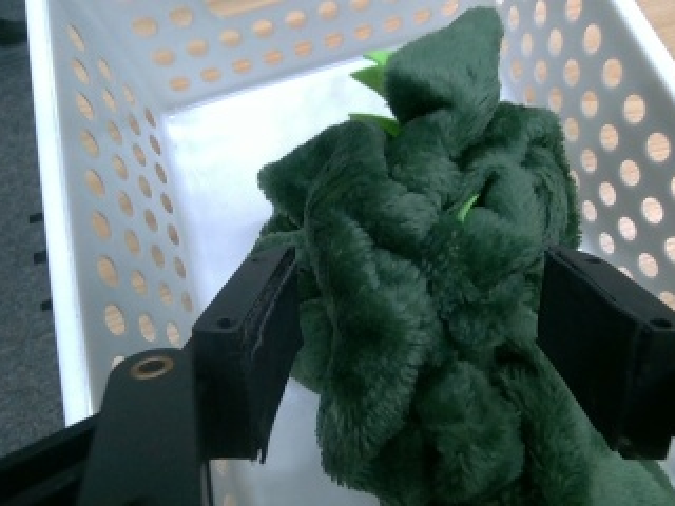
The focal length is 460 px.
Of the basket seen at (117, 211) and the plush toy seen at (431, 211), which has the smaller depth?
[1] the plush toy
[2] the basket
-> [1]
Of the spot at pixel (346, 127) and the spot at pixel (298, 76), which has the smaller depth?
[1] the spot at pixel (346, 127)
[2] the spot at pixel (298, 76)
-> [1]
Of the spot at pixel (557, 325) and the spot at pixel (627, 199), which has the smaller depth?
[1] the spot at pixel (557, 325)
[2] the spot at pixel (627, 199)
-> [1]
